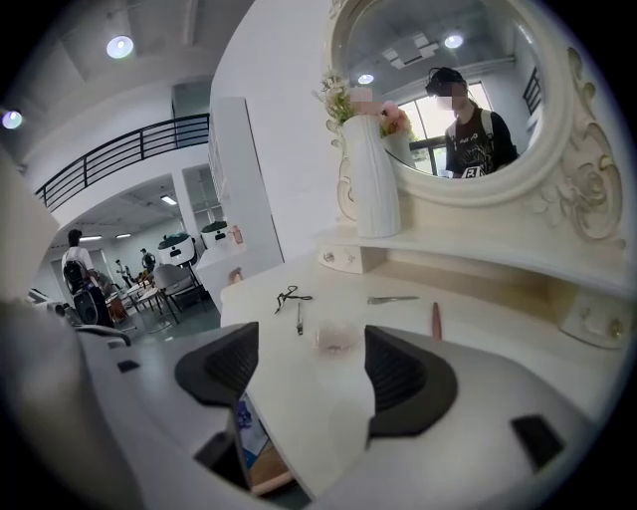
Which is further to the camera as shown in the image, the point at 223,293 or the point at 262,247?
the point at 262,247

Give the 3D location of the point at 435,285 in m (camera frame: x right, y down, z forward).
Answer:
(0.229, 0.056, 0.232)

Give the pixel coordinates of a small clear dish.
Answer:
[336,341]

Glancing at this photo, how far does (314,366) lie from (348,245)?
0.244m

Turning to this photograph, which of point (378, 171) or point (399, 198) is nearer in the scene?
point (378, 171)

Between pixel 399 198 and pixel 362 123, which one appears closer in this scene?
pixel 362 123

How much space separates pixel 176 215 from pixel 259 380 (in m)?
4.189

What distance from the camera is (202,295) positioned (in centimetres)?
197.1

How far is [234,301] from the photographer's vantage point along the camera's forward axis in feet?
1.161

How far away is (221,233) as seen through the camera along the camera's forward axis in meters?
2.156

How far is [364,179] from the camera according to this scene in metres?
0.259

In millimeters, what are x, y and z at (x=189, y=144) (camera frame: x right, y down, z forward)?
(-2507, -2262, 2144)

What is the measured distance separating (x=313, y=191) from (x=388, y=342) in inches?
23.13

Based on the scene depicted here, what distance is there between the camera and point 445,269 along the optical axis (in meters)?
0.254

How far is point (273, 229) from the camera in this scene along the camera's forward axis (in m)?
1.075

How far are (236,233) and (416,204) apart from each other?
1.460 meters

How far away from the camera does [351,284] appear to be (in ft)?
1.027

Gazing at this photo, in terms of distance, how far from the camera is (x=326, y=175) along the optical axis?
0.478 m
